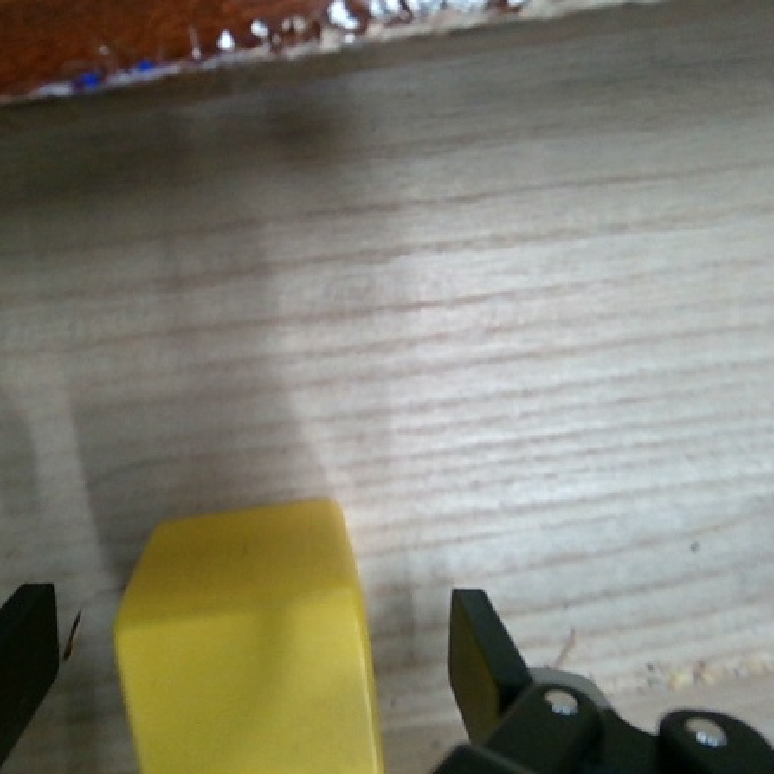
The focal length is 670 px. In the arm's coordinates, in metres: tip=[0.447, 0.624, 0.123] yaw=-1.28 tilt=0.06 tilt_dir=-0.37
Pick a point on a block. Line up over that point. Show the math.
Block: at (243, 657)
Spot straight below the gripper: (259, 605)
Offset right in the image ≈ -0.002 m
Offset up in the image ≈ 0.006 m, after correcting for the viewing angle (in raw pixels, the point is below the landing spot)
Image right, in the arm's axes = (cos(yaw), sin(yaw)) = (cos(-1.28), sin(-1.28)) = (0.287, -0.958)
Image up, in the arm's axes = (-sin(yaw), cos(yaw)) = (0.958, 0.287)
Move = offset right × image right + offset up × image up = -0.002 × (0.287, -0.958) + 0.006 × (0.958, 0.287) = (0.005, 0.004) m
Target = tip + move = (0.447, 0.624) + (0.005, 0.004) = (0.452, 0.628) m
Distance to move = √(0.005² + 0.004²) = 0.006 m
Lined up before moving (within 0.02 m)? 0.006 < 0.02, so yes
